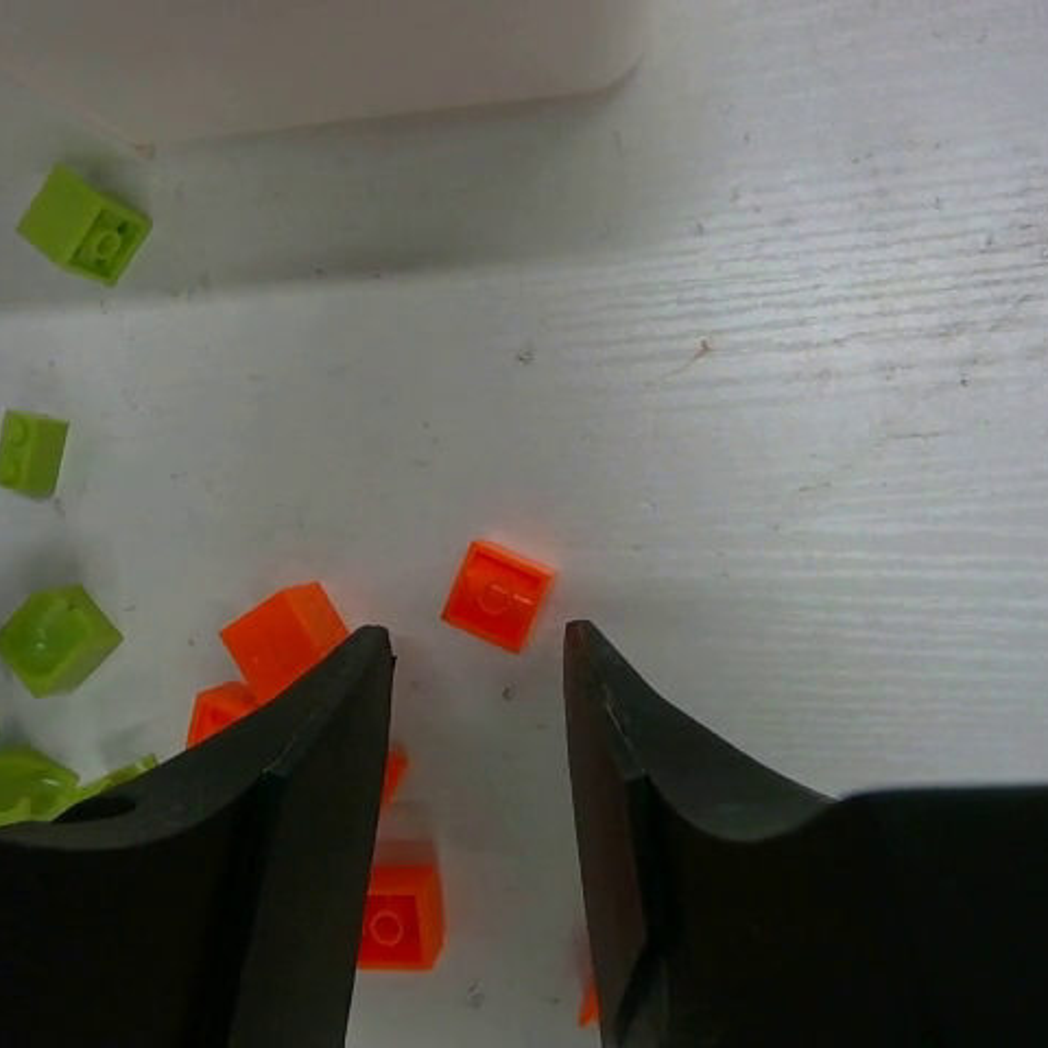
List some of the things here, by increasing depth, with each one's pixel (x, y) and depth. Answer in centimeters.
- orange toy block: [496, 597]; 15.5 cm
- orange toy block: [284, 636]; 15.6 cm
- orange toy block: [402, 920]; 15.9 cm
- green toy block: [79, 228]; 16.3 cm

